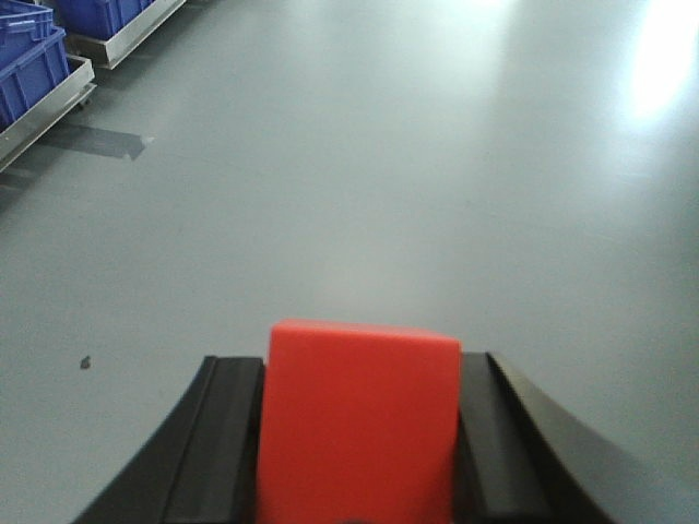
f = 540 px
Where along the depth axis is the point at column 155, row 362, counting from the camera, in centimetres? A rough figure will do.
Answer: The point at column 155, row 362 lies at roughly 126 cm from the camera.
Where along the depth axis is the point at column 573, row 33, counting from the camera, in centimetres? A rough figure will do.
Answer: The point at column 573, row 33 lies at roughly 227 cm from the camera.
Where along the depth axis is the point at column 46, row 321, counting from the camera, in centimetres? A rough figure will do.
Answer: The point at column 46, row 321 lies at roughly 135 cm from the camera.
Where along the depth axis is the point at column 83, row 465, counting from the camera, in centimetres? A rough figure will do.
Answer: The point at column 83, row 465 lies at roughly 111 cm from the camera.
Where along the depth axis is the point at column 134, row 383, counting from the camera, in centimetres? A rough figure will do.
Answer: The point at column 134, row 383 lies at roughly 123 cm from the camera.
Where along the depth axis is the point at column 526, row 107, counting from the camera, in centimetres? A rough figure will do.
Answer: The point at column 526, row 107 lies at roughly 191 cm from the camera.
